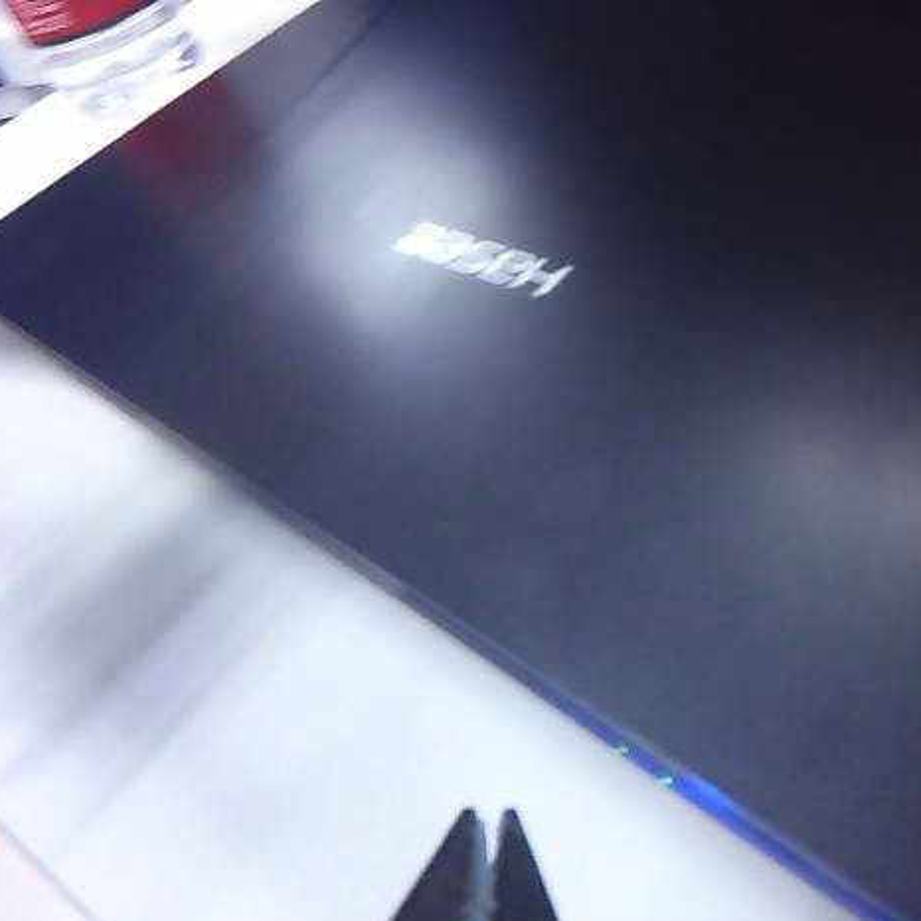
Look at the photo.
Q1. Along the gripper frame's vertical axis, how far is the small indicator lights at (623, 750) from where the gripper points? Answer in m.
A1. 0.027 metres down

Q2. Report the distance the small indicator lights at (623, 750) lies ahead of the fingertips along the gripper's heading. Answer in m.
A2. 0.034 metres

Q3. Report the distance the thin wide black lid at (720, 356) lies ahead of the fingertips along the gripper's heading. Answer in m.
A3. 0.103 metres

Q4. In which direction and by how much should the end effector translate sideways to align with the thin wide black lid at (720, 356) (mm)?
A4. 37 millimetres right

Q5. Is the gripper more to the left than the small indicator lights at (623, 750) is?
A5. yes

